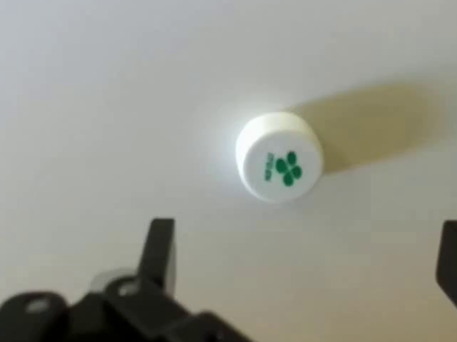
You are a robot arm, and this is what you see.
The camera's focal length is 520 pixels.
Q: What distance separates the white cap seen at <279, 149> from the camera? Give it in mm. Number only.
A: 183
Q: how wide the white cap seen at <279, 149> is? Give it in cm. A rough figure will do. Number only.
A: 3
